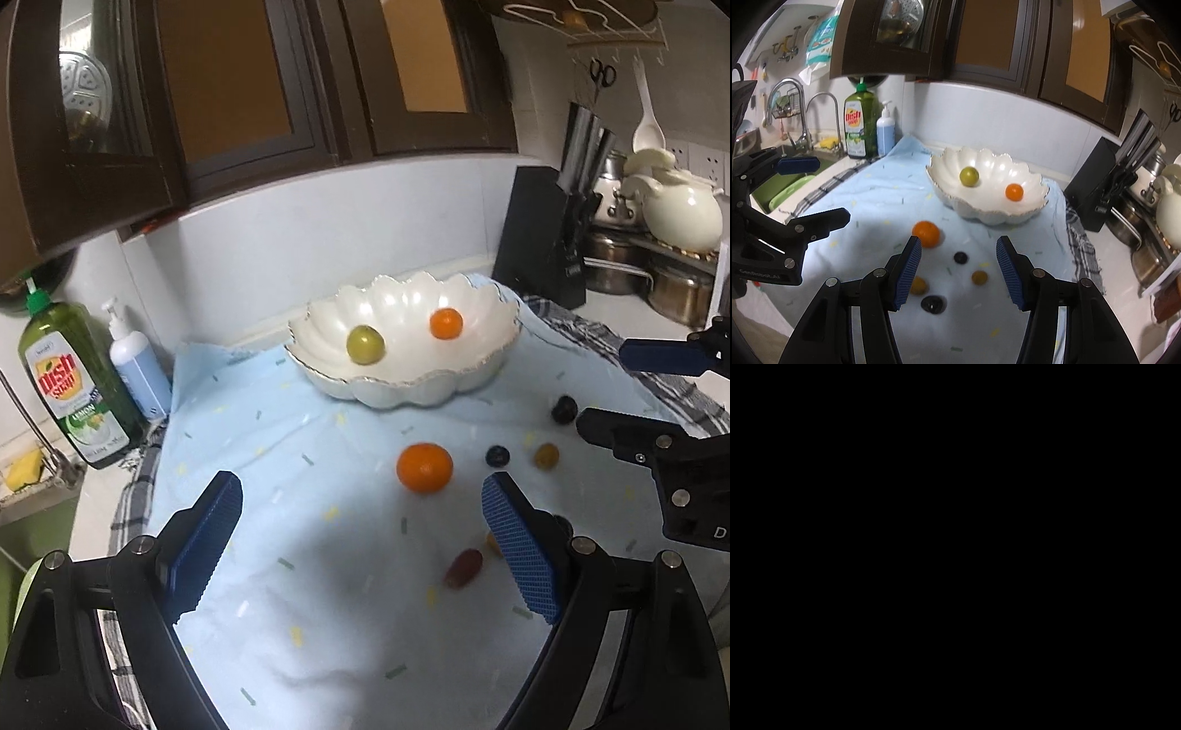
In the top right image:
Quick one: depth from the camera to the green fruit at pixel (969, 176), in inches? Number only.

16.0

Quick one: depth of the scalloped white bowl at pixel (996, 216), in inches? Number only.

10.9

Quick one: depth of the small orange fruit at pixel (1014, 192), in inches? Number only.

15.5

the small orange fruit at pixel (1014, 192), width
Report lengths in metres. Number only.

0.045

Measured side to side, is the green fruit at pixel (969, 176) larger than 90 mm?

No.

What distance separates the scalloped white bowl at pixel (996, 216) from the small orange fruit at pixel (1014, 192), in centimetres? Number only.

14.2

